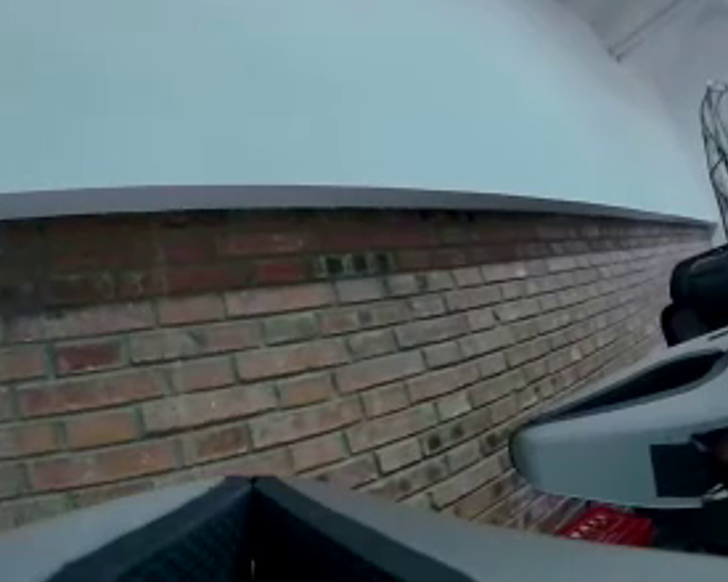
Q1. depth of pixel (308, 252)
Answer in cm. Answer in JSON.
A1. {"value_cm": 82.0}

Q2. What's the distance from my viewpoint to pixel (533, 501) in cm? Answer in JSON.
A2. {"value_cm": 103.6}

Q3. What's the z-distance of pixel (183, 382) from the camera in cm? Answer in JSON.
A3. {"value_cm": 60.3}

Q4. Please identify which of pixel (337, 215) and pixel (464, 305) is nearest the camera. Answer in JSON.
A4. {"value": "pixel (337, 215)"}

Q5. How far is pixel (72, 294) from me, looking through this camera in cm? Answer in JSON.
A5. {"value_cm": 52.7}

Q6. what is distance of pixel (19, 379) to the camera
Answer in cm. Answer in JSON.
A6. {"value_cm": 44.7}

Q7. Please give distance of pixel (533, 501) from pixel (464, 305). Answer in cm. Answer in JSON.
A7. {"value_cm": 57.0}

